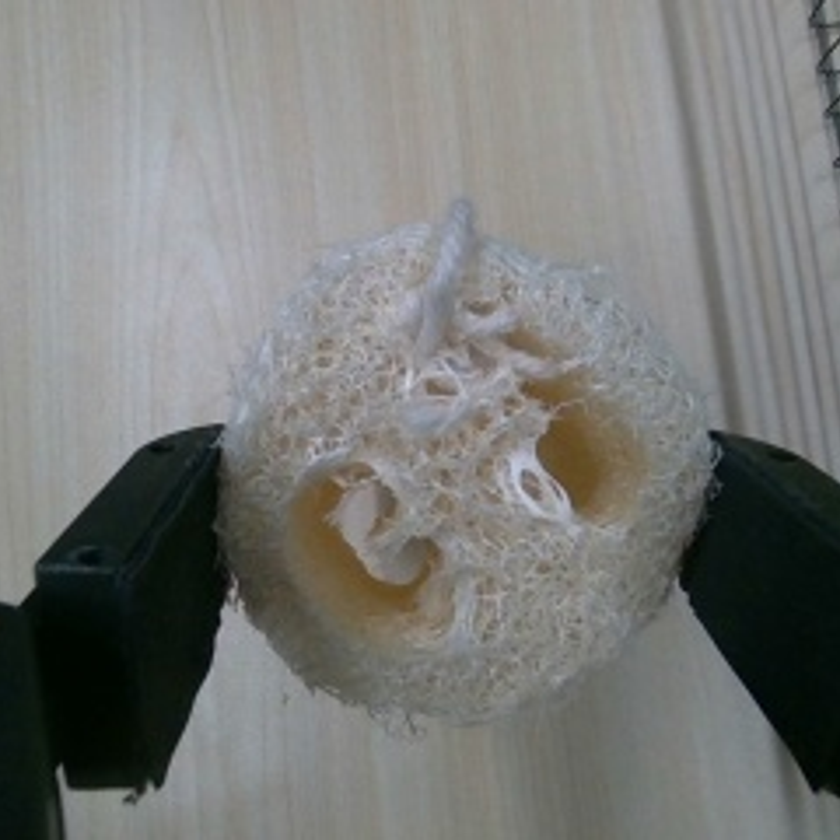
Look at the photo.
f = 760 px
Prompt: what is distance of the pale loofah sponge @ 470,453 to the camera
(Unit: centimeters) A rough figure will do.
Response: about 8 cm

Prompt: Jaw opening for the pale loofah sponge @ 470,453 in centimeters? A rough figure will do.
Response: about 5 cm

